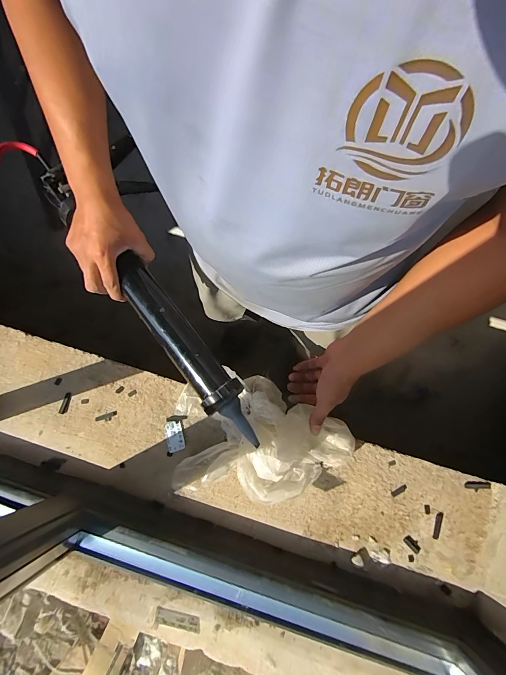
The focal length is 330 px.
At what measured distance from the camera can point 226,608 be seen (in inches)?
20.05

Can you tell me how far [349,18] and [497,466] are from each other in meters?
1.499

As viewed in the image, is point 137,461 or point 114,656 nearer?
point 137,461

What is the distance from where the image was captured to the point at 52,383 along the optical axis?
599mm

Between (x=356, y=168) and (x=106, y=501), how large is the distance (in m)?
0.562

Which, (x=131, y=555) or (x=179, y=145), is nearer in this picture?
(x=179, y=145)

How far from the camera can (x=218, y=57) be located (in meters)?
0.171

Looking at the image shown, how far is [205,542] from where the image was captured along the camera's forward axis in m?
0.500

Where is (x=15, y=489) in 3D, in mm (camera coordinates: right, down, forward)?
(-359, 230, 504)

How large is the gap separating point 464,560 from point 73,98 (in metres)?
0.853

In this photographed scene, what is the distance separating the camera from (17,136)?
1014 millimetres

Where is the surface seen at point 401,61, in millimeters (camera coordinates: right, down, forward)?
(61, -114, 138)

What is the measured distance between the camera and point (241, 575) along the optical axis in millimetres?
472

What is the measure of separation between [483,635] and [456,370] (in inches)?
49.95

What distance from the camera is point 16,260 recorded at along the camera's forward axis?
5.015 ft

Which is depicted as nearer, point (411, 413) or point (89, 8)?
point (89, 8)

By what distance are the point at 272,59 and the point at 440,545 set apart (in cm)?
67.2

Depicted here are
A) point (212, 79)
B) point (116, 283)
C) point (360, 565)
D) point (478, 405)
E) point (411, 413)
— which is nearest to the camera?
point (212, 79)

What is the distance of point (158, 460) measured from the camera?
56.7cm

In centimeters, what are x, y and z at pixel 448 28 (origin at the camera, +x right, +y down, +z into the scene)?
(7.3, -11.6, 12.5)

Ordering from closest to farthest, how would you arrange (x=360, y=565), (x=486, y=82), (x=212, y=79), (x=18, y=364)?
(x=486, y=82) < (x=212, y=79) < (x=360, y=565) < (x=18, y=364)

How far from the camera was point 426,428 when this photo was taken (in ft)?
4.927

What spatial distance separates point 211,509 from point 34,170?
4.365 feet
